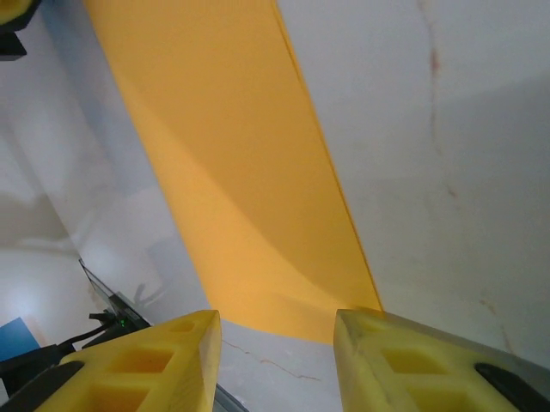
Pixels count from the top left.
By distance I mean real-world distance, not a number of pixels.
**Length of the straight line joining point (290, 96) and point (403, 198)? Tell me briefly.**
Straight line: 3.5 centimetres.

**Would you say point (325, 314) sits under 6 centimetres away from the camera? (Y/N)**
N

**Let me know the depth of point (290, 96). Tell me briefly.**
Depth: 8.0 centimetres.

